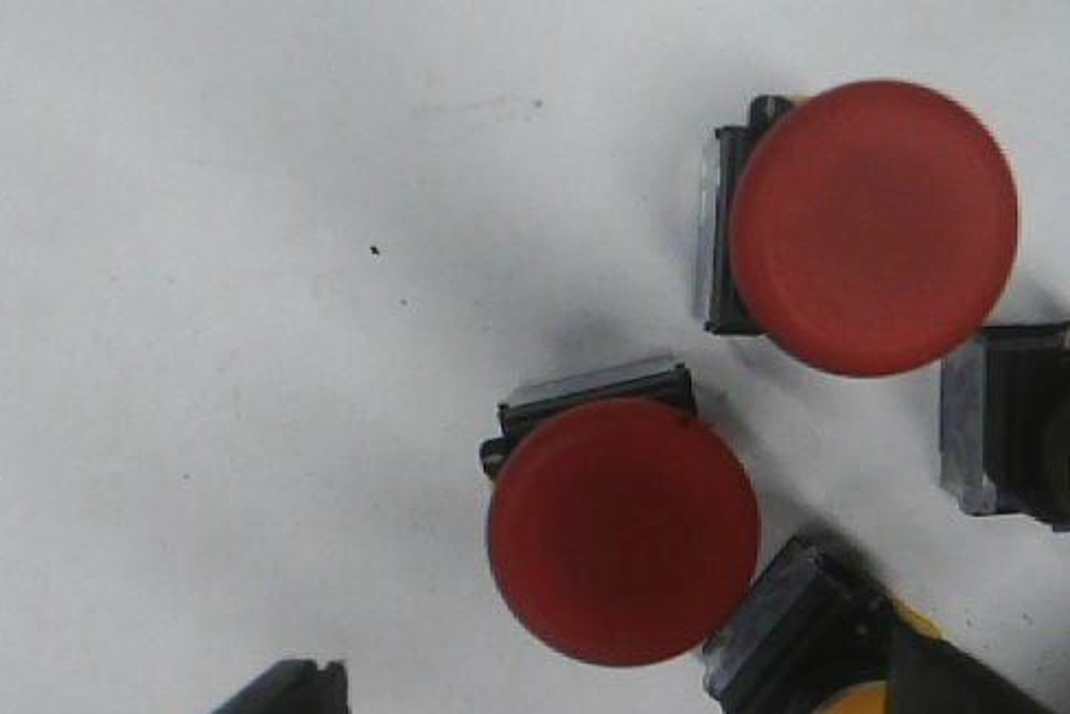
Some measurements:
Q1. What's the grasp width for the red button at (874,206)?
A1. 1.5 inches.

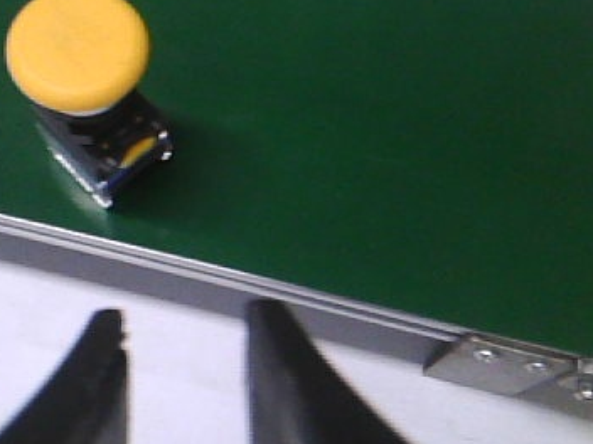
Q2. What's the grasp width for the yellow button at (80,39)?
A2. 1.4 inches.

